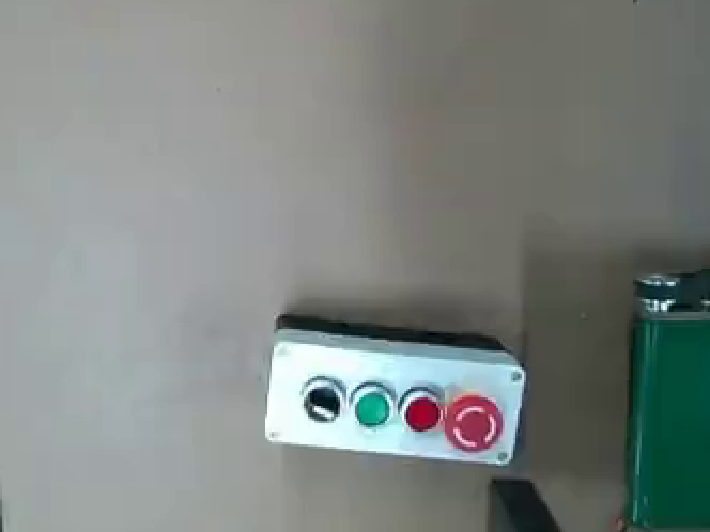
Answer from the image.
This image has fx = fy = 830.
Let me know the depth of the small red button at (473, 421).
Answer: About 539 mm from the camera.
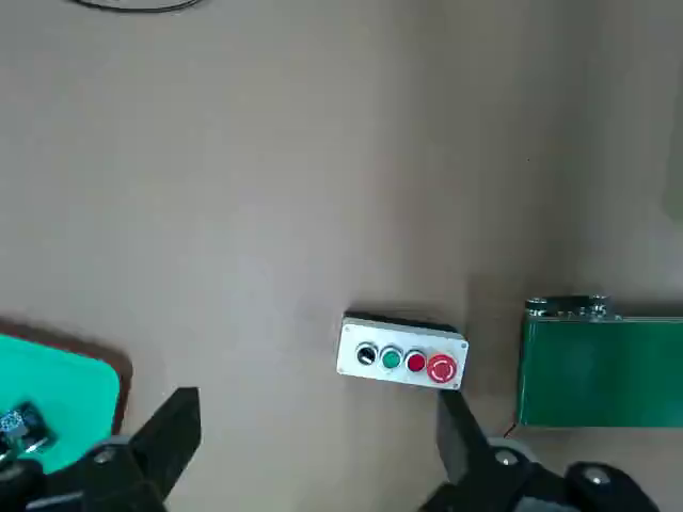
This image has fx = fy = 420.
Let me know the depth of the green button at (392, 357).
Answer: About 544 mm from the camera.
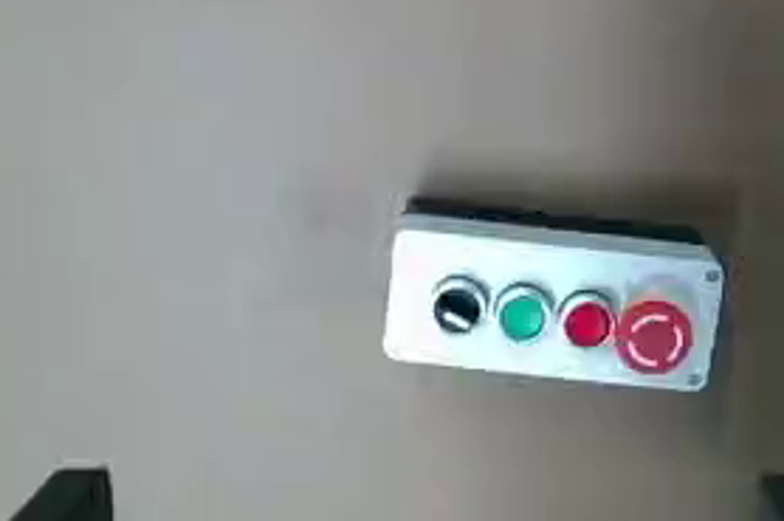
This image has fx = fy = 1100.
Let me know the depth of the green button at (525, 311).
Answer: About 553 mm from the camera.
